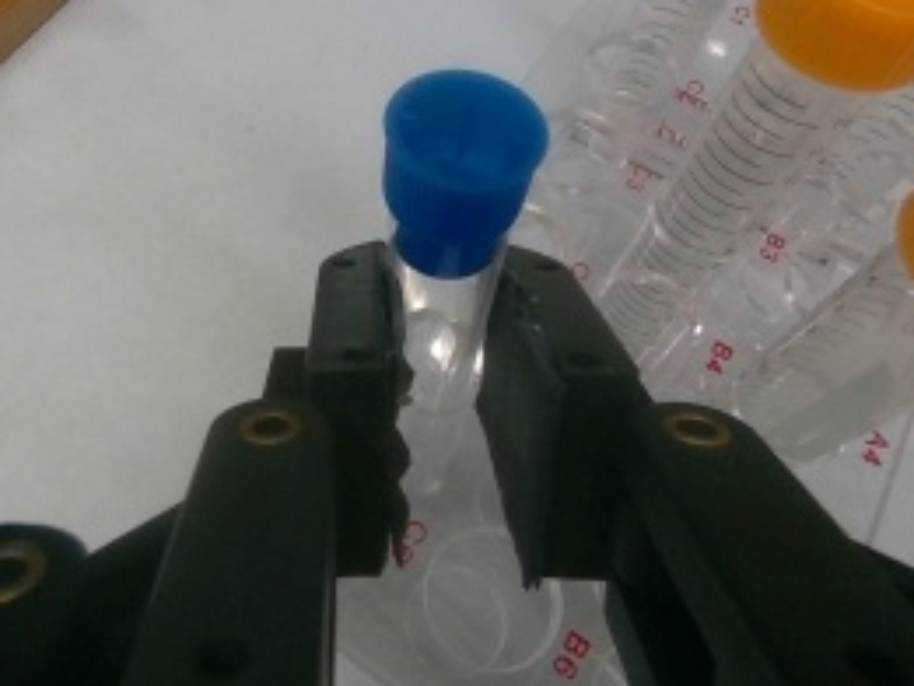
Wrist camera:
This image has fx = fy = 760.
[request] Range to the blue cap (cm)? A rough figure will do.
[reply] 6 centimeters
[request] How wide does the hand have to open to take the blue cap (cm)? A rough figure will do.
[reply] 1 centimeter
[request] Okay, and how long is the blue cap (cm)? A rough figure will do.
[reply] 2 centimeters
